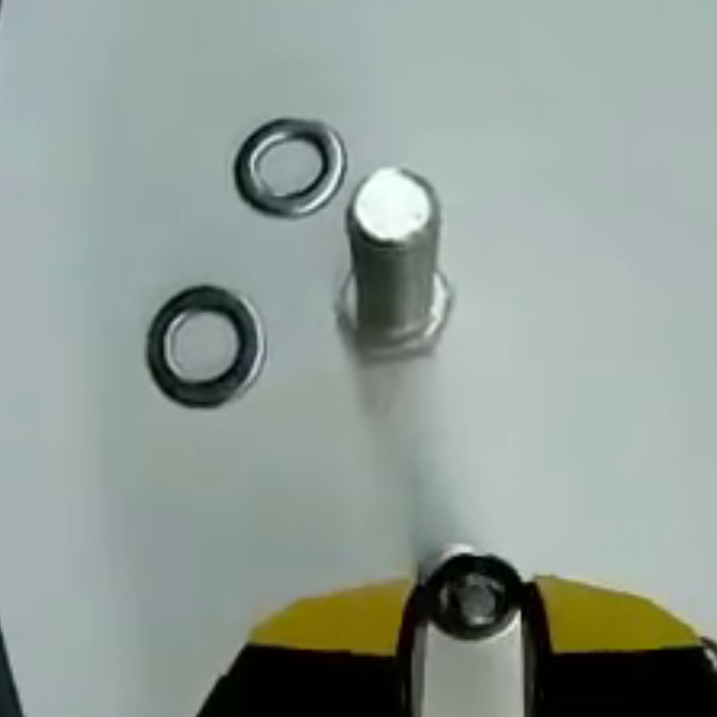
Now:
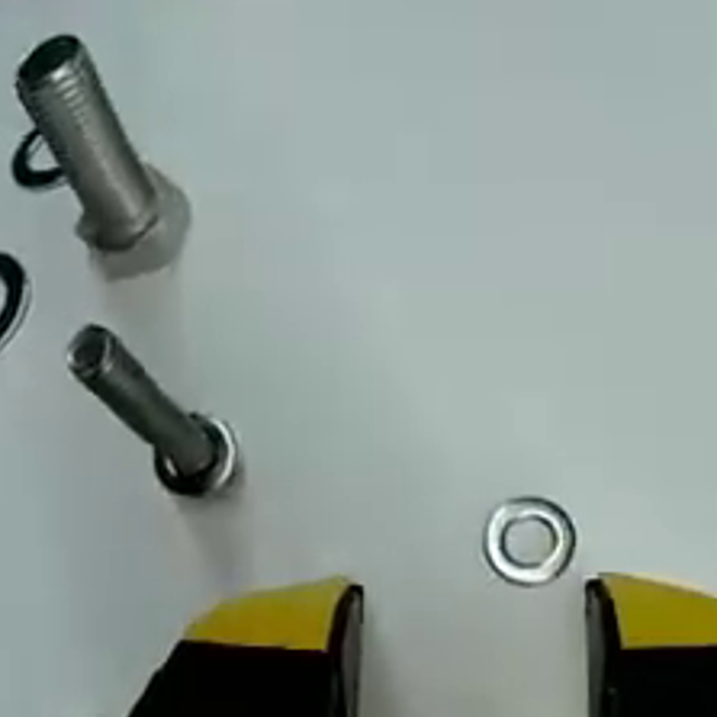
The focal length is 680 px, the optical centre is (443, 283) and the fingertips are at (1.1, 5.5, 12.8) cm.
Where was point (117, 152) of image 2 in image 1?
[427, 275]
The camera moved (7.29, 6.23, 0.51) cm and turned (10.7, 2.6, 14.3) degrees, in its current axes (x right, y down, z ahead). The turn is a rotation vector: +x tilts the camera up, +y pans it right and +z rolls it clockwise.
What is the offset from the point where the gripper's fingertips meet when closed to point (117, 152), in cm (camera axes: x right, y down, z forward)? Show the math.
In image 1: (427, 275)
Lens distortion: too large to triangulate
Depth by eye ≈ 15.2 cm
Right of the camera ≈ -8.1 cm
Down from the camera ≈ -3.2 cm
From the fingertips = (right, down, depth) − fingertips = (-8.1, -3.2, 15.2) − (1.1, 5.5, 12.8) = (-9.2, -8.7, 2.4) cm
Is that point where the fingertips would close? no
